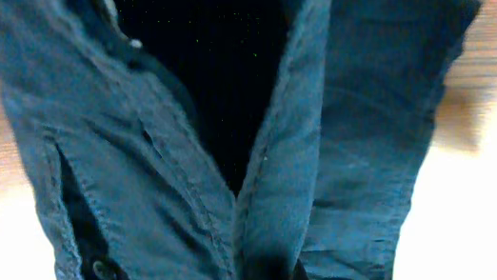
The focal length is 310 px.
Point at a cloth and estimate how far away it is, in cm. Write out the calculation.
Pixel: (164, 164)
Edge pixels: (23, 163), (421, 163)
Size in the image = 421 - 23 = 398 px
Physical size ≈ 31.9 cm
Distance = focal length × physical size / size in the image = 310 × 31.9 / 398 = 24.8 cm
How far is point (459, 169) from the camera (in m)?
0.278
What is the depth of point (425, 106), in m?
0.251
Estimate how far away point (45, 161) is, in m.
0.228
